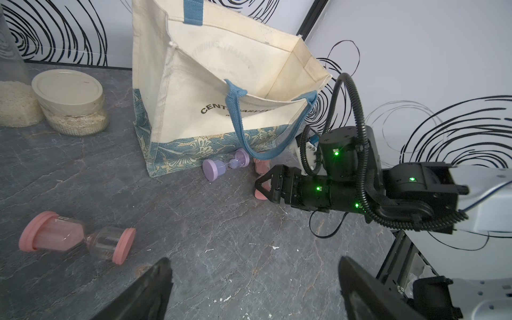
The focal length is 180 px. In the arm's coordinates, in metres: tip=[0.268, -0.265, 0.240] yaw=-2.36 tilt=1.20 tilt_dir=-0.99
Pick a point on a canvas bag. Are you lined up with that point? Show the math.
Canvas bag: pixel (207, 54)
Where the gripper would land, going straight down: (181, 298)
Gap right in the image ≈ -0.064 m (measured in the arm's xy plane; from this camera angle, the point appears right of the landing spot)
Gap up in the image ≈ 0.354 m
Image right, in the arm's axes = (cos(yaw), sin(yaw)) = (cos(-2.36), sin(-2.36)) = (-0.710, -0.704)
Image up, in the arm's axes = (-sin(yaw), cos(yaw)) = (0.704, -0.710)
Move = gap right × image right + gap up × image up = -0.064 × (-0.710, -0.704) + 0.354 × (0.704, -0.710) = (0.295, -0.206) m
New position = tip + move = (0.268, -0.265) + (0.295, -0.206) = (0.563, -0.471) m
Distance to move = √(0.295² + (-0.206)²) = 0.360 m
Lined up (within 0.02 m)? 0.360 ≥ 0.02, so no
